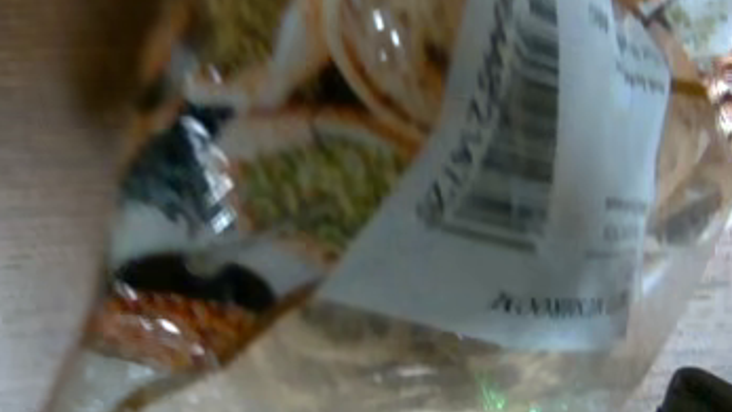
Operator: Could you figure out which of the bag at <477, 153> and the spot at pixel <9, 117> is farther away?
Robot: spot at pixel <9, 117>
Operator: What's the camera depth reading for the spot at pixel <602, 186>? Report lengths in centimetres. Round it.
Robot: 7
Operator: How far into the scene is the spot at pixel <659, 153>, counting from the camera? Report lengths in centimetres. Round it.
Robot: 9
